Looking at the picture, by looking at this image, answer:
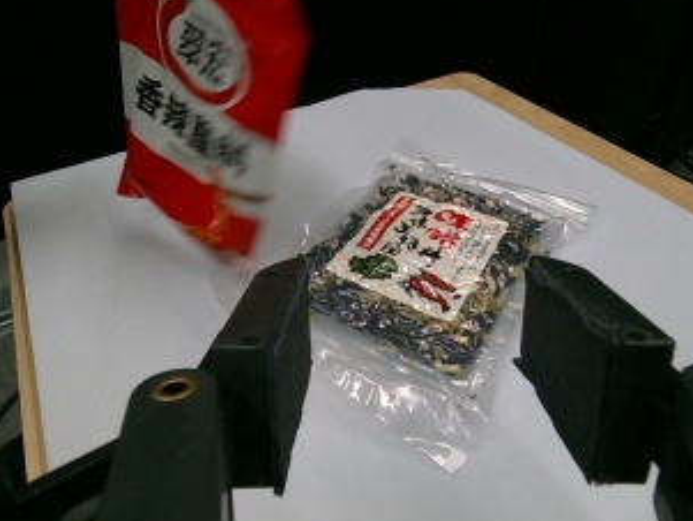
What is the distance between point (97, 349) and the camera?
34.3cm

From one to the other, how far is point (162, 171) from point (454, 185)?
24.1 cm

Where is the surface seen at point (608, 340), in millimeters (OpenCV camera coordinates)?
(37, 11, 68)

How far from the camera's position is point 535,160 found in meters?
0.490

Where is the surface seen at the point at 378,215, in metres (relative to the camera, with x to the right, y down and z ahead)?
(0.027, -0.036, 0.405)

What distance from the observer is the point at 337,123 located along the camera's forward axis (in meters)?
0.567

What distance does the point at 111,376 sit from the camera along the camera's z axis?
0.326m

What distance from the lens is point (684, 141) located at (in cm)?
166.3

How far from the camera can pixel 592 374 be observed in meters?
0.072

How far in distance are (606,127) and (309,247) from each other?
1.492 m

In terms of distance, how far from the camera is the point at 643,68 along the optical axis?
1.373 m

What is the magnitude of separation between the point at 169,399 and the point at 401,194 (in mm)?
383

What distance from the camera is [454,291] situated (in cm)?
34.4

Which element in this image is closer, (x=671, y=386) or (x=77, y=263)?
(x=671, y=386)

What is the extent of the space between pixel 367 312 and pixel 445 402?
82 millimetres

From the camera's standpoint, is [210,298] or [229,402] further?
[210,298]

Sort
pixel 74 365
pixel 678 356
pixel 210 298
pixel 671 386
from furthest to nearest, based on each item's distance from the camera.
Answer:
pixel 210 298 → pixel 74 365 → pixel 678 356 → pixel 671 386

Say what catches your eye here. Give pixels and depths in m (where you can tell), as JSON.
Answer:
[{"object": "clear packet", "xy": [429, 254]}, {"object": "red packet", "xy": [203, 88], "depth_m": 0.324}]
